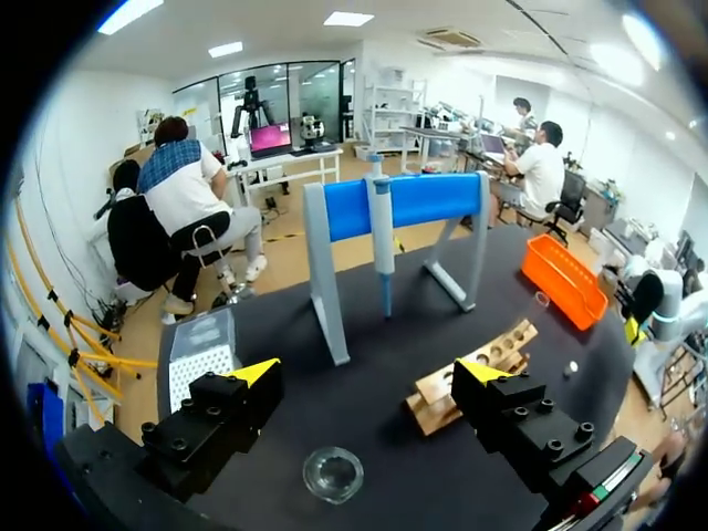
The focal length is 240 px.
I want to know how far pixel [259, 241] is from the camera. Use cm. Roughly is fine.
153 centimeters
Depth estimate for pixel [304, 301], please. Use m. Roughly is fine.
0.48 meters
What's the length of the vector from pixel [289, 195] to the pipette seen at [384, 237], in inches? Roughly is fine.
110 inches
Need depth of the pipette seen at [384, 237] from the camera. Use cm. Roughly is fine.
28 centimeters
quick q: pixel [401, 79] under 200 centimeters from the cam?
Nope
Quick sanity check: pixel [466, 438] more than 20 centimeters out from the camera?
Yep
